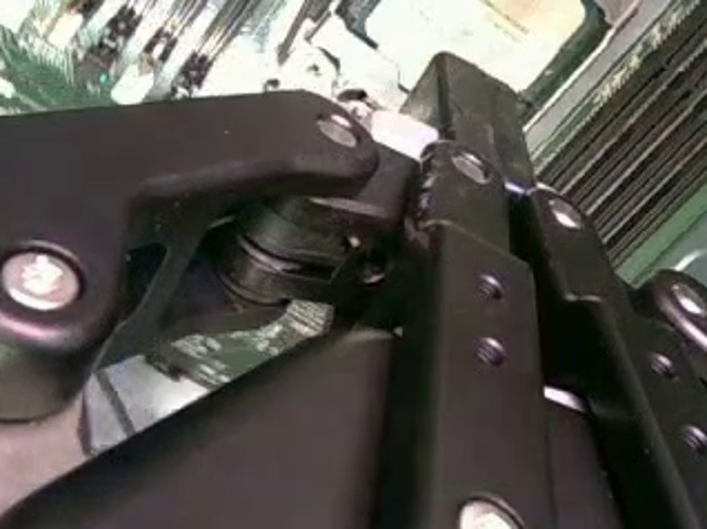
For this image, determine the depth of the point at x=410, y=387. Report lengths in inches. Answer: I'd say 3.1 inches.
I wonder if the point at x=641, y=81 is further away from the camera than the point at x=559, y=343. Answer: Yes.
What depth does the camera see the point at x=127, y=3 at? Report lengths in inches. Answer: Around 8.4 inches.
